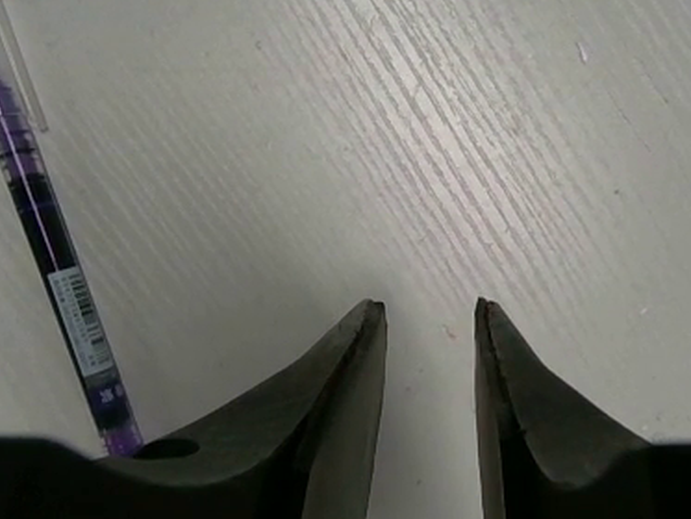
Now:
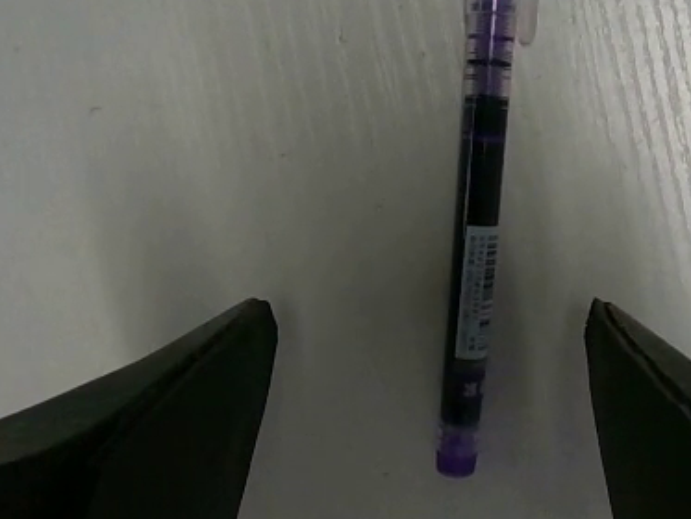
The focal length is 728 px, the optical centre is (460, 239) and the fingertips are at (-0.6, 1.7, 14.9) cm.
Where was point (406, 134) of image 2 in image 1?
out of view
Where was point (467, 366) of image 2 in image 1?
[96, 378]
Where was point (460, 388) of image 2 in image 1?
[98, 397]
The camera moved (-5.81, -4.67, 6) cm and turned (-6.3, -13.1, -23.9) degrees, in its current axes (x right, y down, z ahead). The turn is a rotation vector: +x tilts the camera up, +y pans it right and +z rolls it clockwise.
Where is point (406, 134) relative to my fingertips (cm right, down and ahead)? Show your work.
Match in image 1: out of view, so can't triangulate
Depth by eye: about 16.2 cm
Right of the camera = (x - centre x) * depth / focal length = (406 - 460) * 16.2 / 728 = -1.2 cm
Down from the camera = (y - centre y) * depth / focal length = (134 - 239) * 16.2 / 728 = -2.3 cm
From the fingertips = (right, down, depth) - fingertips = (-1.2, -2.3, 16.2) - (-0.6, 1.7, 14.9) = (-0.6, -4.0, 1.3) cm
Between the fingers? no
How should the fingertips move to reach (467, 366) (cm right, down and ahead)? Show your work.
Match in image 1: (96, 378)
Lens distortion: small
Without the rotation = (96, 378) rotated by (6.3, 13.1, 23.9) degrees = (276, 178)
Disparity in x = 276 - 467 = -191 px
Pixels from centre = 276 - 460 = -184 px
Depth = (focal length * move right - pixels from centre * move ahead) / disparity = (728 * (-5.81) - (-184) * 6) / (-191) = (-4229.68 - (-1104)) / (-191) = -3125.68 / (-191) = 16.4 cm
Right of the camera = (x - centre x) * depth / focal length = (467 - 460) * 16.4 / 728 = 0.2 cm
Down from the camera = (y - centre y) * depth / focal length = (366 - 239) * 16.4 / 728 = 2.9 cm
From the fingertips = (right, down, depth) - fingertips = (0.2, 2.9, 16.4) - (-0.6, 1.7, 14.9) = (0.8, 1.2, 1.5) cm
Between the fingers? no
